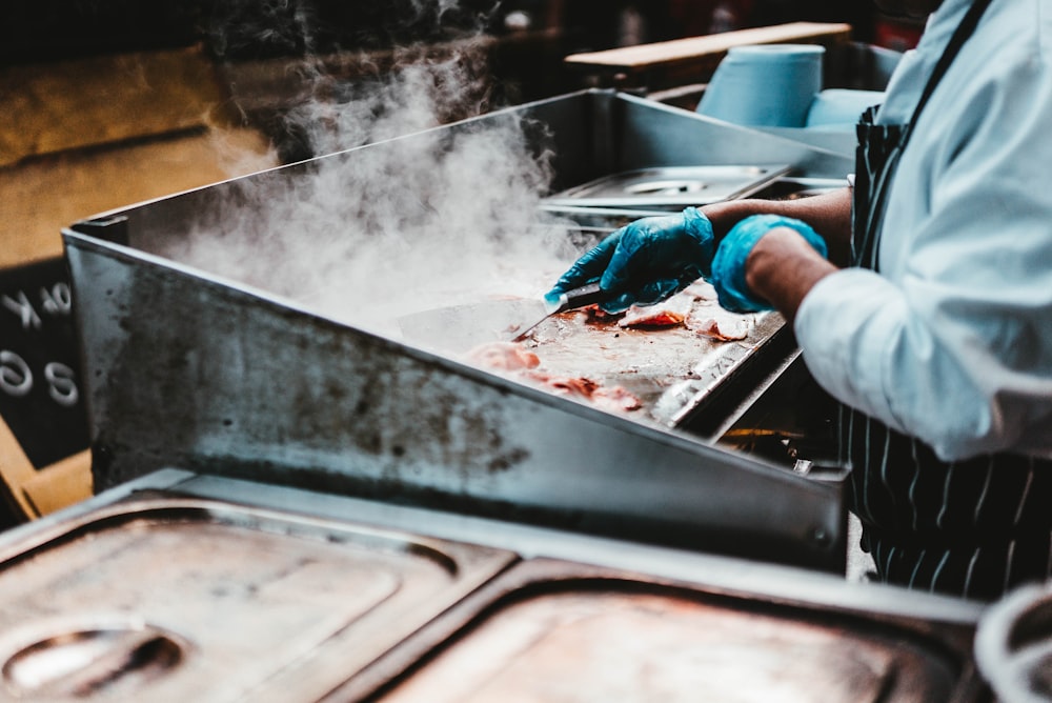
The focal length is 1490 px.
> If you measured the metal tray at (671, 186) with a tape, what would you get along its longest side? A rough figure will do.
~0.3 m.
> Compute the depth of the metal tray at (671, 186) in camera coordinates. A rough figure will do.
~1.9 m.
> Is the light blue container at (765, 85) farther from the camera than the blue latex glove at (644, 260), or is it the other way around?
The light blue container.
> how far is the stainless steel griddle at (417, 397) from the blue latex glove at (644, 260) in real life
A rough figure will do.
~0.4 m.
